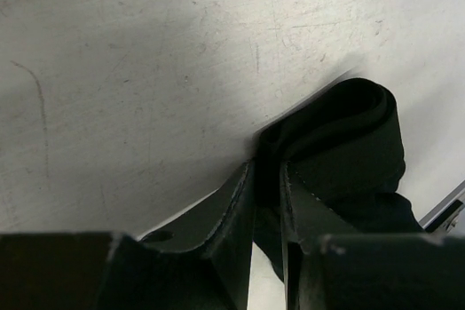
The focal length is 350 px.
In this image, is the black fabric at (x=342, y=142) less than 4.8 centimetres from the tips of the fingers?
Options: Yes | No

Yes

